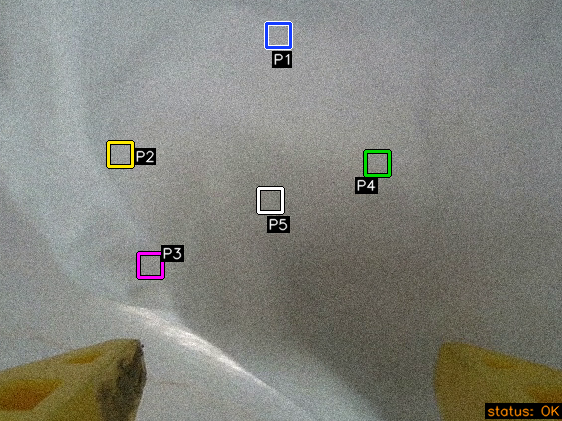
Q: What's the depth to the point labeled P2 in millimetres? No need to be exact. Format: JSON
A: {"result_mm": 205}
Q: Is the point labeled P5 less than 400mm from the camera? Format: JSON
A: {"result": true}
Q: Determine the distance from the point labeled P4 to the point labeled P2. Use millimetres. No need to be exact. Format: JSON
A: {"result_mm": 131}
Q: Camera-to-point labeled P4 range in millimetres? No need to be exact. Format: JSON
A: {"result_mm": 174}
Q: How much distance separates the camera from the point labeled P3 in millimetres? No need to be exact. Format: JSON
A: {"result_mm": 197}
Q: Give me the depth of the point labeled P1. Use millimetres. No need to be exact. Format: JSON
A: {"result_mm": 190}
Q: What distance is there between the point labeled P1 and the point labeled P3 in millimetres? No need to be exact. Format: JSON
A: {"result_mm": 130}
